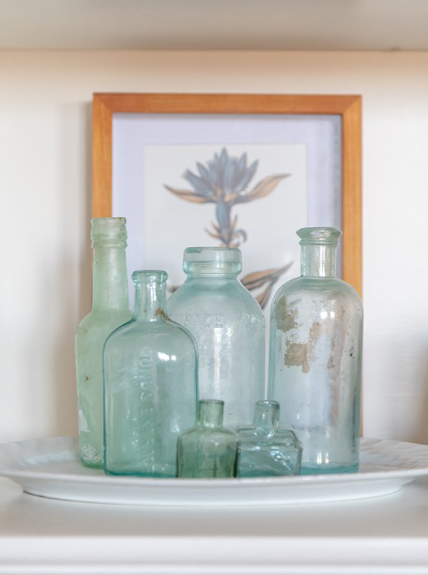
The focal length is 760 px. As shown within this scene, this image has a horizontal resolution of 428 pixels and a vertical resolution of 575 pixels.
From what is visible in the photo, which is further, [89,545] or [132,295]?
[132,295]

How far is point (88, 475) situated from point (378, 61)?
1.90ft

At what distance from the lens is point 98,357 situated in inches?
28.0

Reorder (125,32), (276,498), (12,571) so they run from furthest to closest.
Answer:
1. (125,32)
2. (276,498)
3. (12,571)

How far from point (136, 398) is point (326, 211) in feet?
1.14

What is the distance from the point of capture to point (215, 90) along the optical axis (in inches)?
34.7

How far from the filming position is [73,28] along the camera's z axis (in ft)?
2.70

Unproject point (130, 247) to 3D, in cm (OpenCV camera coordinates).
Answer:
(-9, -5, 85)

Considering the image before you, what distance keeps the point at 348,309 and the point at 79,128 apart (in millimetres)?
401

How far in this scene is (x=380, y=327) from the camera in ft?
2.90

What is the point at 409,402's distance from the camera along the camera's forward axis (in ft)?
2.90

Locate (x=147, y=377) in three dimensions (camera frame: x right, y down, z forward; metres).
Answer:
(-0.05, 0.07, 0.63)

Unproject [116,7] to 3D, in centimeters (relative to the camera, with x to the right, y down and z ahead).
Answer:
(-10, -28, 76)

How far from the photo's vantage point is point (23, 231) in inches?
34.7

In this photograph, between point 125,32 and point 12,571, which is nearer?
point 12,571

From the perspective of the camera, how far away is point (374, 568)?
482 millimetres

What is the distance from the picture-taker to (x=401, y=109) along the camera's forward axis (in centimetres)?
89

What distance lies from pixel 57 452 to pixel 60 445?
0.02 meters

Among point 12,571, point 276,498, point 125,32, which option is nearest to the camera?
point 12,571

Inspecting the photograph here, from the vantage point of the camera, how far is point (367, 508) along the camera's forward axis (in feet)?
1.90

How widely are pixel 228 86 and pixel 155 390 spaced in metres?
0.41

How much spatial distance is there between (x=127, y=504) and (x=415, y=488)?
0.25 meters

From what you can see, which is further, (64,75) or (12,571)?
(64,75)
